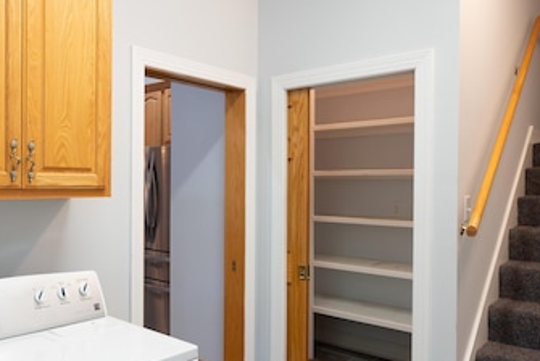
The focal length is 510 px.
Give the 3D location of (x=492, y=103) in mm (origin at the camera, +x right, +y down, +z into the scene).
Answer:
(1235, -428, 2969)

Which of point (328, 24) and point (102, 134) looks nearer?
point (102, 134)

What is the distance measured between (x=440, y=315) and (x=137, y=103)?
5.93 ft

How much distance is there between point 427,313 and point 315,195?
2.14m

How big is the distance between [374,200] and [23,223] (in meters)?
3.04

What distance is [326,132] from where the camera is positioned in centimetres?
434

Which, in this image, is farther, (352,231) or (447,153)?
(352,231)

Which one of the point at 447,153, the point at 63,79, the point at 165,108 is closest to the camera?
the point at 63,79

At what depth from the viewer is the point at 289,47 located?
312 cm

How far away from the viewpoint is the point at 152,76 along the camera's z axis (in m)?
2.65

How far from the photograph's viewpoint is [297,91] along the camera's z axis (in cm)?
313

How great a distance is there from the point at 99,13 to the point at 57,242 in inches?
37.8

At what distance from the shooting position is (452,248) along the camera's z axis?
8.23 ft

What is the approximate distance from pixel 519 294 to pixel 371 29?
1.73 m

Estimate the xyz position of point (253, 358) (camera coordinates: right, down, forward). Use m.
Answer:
(-0.11, 1.14, 3.22)

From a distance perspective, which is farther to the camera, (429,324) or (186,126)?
(186,126)

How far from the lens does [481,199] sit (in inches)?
99.1

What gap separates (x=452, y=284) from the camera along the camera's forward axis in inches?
98.7

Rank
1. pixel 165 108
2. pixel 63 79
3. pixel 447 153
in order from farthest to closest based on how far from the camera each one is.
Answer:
pixel 165 108 → pixel 447 153 → pixel 63 79

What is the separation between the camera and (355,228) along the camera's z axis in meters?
4.42

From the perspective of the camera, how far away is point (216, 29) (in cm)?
294

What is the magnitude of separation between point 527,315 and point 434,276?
0.61 metres

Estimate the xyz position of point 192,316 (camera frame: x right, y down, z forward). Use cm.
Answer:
(-56, 97, 354)
